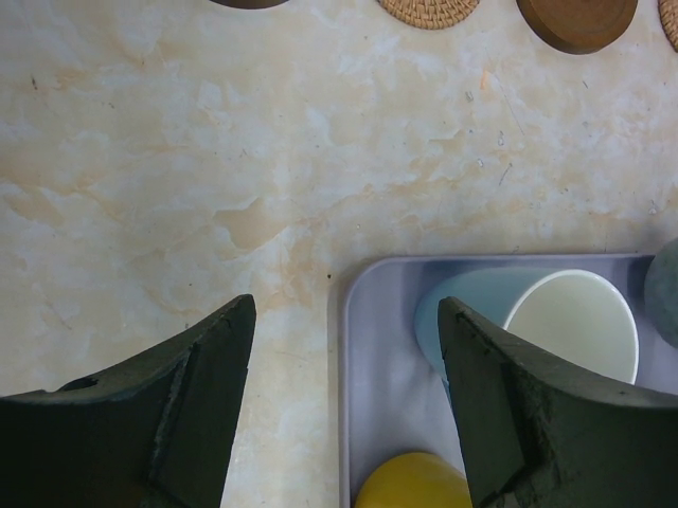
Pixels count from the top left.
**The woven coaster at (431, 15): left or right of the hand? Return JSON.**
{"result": "right"}

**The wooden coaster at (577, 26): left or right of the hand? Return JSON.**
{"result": "right"}

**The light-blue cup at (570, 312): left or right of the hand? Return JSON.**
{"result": "right"}

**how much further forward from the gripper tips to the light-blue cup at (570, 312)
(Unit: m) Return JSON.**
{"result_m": 0.036}

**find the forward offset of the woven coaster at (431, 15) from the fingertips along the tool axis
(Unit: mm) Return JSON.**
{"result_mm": 220}

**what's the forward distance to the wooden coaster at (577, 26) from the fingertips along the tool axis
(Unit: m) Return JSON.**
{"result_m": 0.247}

